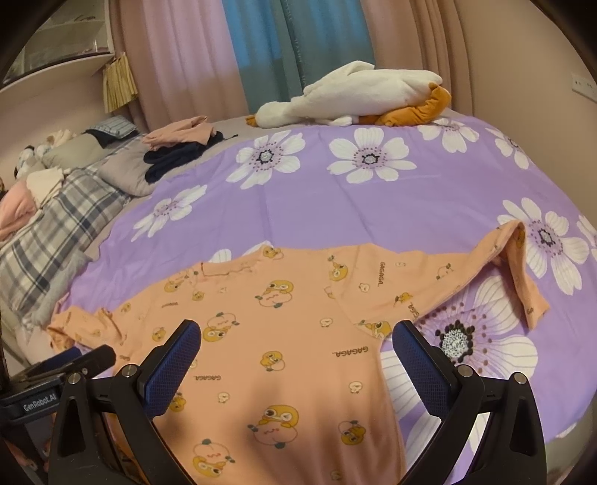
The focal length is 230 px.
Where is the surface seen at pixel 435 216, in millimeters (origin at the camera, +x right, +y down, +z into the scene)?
(237, -68, 342)

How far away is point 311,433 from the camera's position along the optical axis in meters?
0.157

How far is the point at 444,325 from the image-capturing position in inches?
8.10

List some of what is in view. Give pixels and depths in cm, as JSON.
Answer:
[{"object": "sheet", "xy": [335, 209], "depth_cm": 41.2}, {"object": "shirt", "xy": [283, 335], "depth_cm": 24.1}]

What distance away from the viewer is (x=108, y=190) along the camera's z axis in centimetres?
71.8

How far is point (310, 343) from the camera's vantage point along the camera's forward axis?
0.227m

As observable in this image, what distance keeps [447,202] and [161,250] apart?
0.586 metres

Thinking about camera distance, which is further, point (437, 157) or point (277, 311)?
point (437, 157)

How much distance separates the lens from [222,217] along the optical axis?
1.573 ft

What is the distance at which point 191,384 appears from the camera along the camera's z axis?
0.205 m

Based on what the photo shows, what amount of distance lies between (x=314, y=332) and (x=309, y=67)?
141.5 centimetres

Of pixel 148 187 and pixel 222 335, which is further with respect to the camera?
pixel 148 187

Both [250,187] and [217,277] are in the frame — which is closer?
[217,277]

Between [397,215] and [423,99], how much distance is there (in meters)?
0.474

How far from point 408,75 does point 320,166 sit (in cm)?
43.9

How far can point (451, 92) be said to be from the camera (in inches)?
37.04

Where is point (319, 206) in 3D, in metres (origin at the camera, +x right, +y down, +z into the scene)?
(0.040, -0.094, 0.428)

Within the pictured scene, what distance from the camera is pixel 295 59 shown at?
98.0 cm
